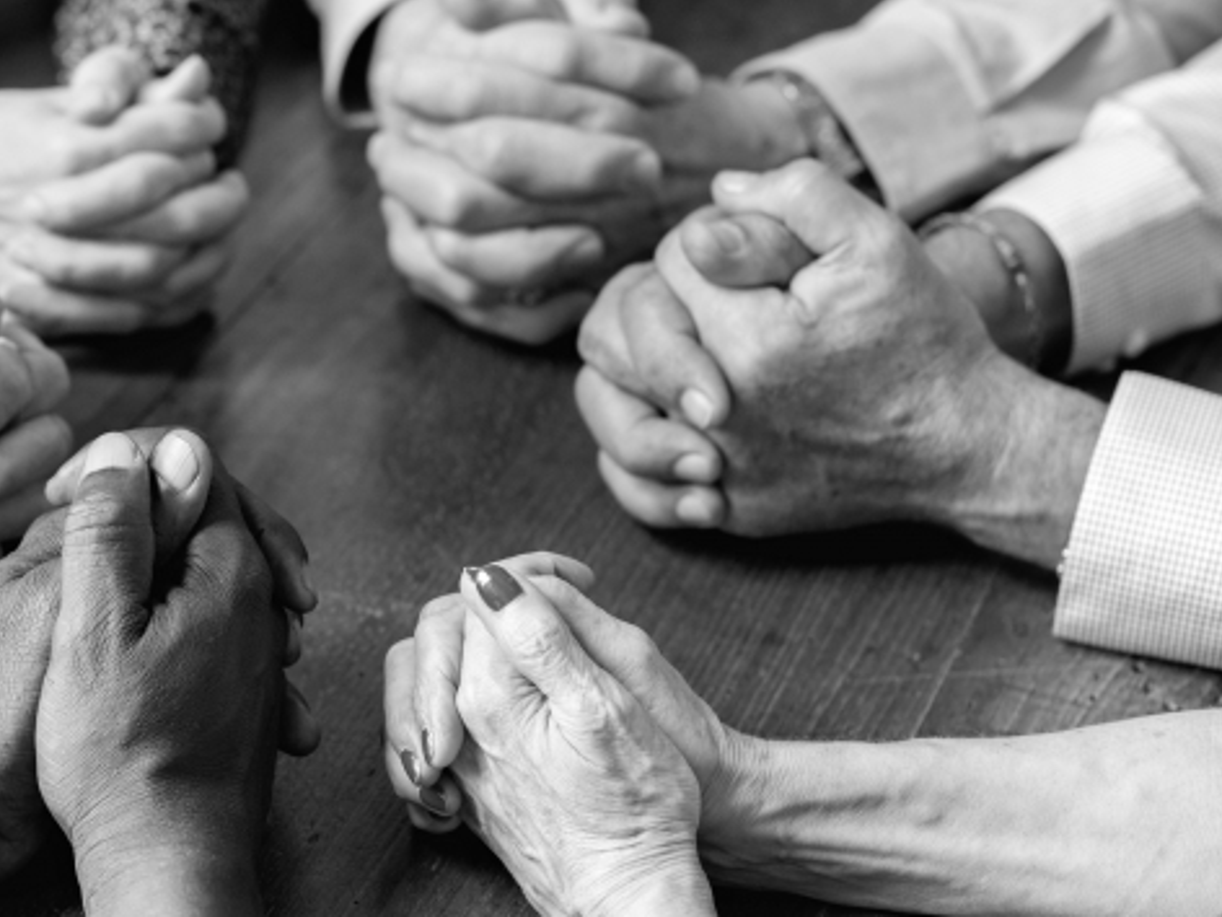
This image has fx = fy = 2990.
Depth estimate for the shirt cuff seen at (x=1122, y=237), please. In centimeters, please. About 100 centimeters.
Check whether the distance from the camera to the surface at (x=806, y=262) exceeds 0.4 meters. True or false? true
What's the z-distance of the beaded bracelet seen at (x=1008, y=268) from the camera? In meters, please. Estimated at 1.00 meters.
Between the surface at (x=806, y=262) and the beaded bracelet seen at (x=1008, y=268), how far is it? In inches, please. Just about 4 inches.
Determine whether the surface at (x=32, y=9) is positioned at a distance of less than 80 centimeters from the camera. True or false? false
